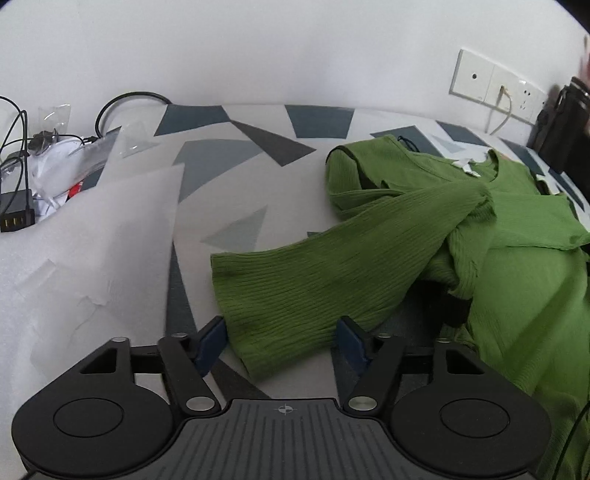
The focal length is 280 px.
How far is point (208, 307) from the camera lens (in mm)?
178

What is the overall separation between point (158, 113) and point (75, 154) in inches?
5.72

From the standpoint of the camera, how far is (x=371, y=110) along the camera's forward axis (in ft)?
1.264

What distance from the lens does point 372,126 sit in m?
0.344

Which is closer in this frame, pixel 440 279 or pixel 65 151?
pixel 440 279

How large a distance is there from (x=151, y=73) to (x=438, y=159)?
0.433 metres

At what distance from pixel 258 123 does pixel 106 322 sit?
0.296 m

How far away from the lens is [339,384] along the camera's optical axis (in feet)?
0.484

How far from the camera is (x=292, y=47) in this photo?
0.314 meters

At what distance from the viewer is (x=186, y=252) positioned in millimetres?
207

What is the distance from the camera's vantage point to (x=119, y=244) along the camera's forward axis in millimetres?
214

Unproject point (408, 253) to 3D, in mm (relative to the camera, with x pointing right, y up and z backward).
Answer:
(79, 3, -157)

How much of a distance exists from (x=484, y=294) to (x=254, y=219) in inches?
7.89

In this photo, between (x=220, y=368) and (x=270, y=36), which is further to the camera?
(x=270, y=36)

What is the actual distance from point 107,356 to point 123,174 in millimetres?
274

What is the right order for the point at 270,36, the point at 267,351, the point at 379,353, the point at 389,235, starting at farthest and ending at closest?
1. the point at 270,36
2. the point at 389,235
3. the point at 267,351
4. the point at 379,353

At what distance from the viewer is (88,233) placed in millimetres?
224

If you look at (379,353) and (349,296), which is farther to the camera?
(349,296)

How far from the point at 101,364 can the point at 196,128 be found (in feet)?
1.099

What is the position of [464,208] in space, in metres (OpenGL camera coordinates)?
(0.131, 0.035, -0.164)

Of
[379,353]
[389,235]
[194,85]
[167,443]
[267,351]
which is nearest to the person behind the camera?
[167,443]

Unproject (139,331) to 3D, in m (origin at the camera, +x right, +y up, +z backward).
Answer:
(-0.096, -0.050, -0.165)

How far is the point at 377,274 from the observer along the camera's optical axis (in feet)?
0.518
